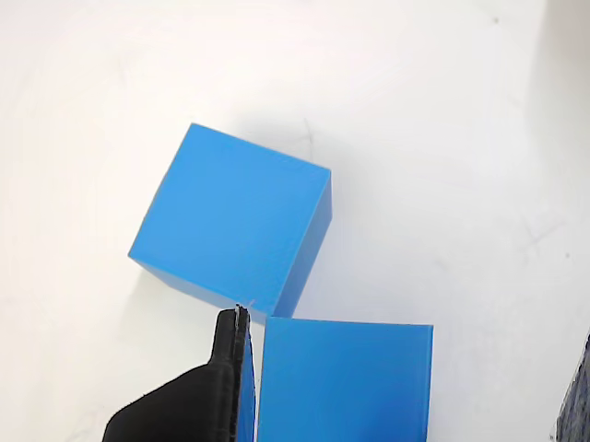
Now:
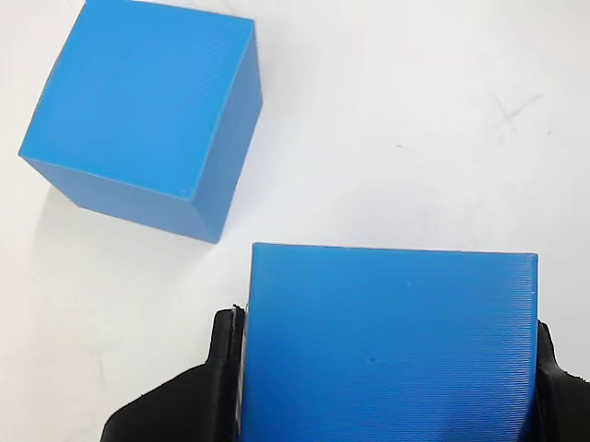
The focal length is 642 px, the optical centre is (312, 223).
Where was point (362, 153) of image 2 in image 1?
[415, 284]
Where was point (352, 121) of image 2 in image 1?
[410, 257]
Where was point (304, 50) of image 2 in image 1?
[379, 192]
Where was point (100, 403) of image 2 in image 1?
out of view
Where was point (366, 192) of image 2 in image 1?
[414, 315]
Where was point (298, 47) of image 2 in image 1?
[374, 189]
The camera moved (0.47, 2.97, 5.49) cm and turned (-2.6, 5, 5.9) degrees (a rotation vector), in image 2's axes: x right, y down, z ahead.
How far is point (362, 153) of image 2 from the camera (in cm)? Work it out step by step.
Same point in image 1: (415, 284)
Lens distortion: small
Without the rotation = (415, 284) rotated by (2.6, -5, -5.9) degrees = (362, 246)
Parallax in y = 246 - 153 = 93 px
Pixels from centre = 246 - 223 = 23 px
Depth = (focal length × move down - pixels from centre × move ahead) / parallax = (642 × 2.97 - 23 × 5.49) / 93 = (1906.74 - 126.27) / 93 = 1780.47 / 93 = 19.1 cm
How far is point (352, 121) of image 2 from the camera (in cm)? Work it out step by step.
Same point in image 1: (410, 257)
Lens distortion: small
Without the rotation = (410, 257) rotated by (2.6, -5, -5.9) degrees = (355, 220)
Parallax in y = 220 - 121 = 99 px
Pixels from centre = 220 - 223 = -3 px
Depth = (focal length × move down - pixels from centre × move ahead) / parallax = (642 × 2.97 - (-3) × 5.49) / 99 = (1906.74 - (-16.47)) / 99 = 1923.21 / 99 = 19.4 cm
